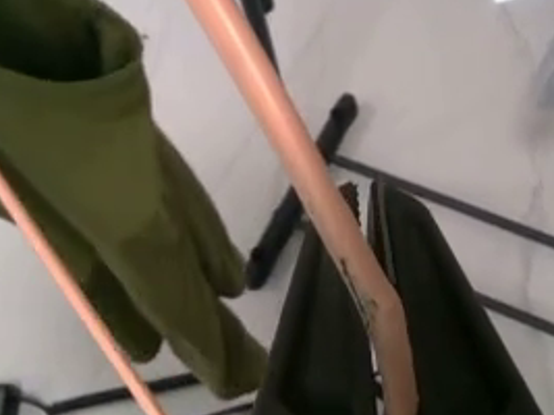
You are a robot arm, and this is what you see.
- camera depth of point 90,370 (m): 1.1
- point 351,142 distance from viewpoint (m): 1.3
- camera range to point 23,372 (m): 1.1
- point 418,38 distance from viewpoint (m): 1.3
